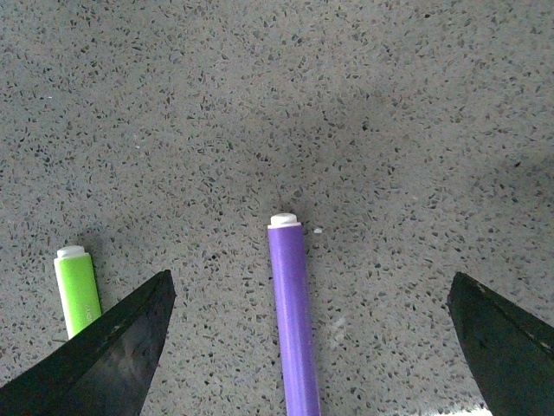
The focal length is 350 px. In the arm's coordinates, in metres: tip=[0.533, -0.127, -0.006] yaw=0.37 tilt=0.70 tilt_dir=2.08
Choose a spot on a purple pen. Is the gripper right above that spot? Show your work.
Purple pen: at (286, 233)
Spot straight below the gripper: (308, 281)
Gap right in the picture ≈ -0.010 m
Gap up in the picture ≈ 0.020 m
Picture right, in the arm's axes = (cos(yaw), sin(yaw)) = (cos(0.37), sin(0.37)) = (0.932, 0.362)
Picture up, in the arm's axes = (-sin(yaw), cos(yaw)) = (-0.362, 0.932)
Move = gap right × picture right + gap up × picture up = -0.010 × (0.932, 0.362) + 0.020 × (-0.362, 0.932) = (-0.017, 0.015) m
New position = tip + move = (0.533, -0.127) + (-0.017, 0.015) = (0.516, -0.112) m
Distance to move = √((-0.017)² + 0.015²) = 0.023 m
Lined up (within 0.02 m)? 0.023 ≥ 0.02, so no
